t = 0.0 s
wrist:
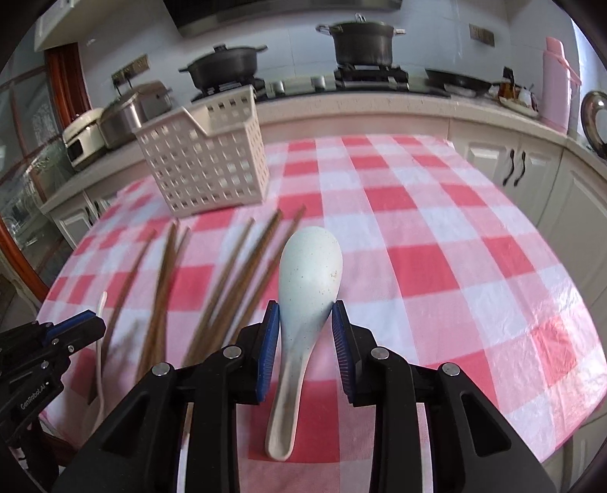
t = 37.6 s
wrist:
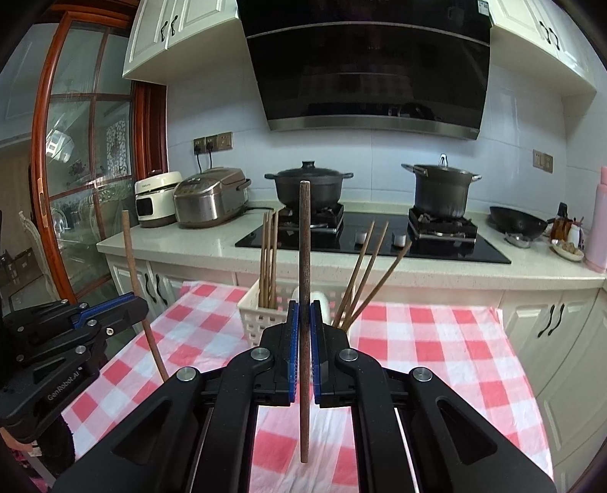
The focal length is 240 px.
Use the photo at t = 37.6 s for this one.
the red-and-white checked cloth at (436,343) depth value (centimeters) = 38.2
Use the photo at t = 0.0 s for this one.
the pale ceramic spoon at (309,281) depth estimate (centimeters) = 11.0
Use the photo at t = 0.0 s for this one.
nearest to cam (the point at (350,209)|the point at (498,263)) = point at (498,263)
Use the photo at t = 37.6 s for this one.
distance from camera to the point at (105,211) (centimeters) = 109.3
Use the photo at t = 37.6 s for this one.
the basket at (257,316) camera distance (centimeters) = 29.2
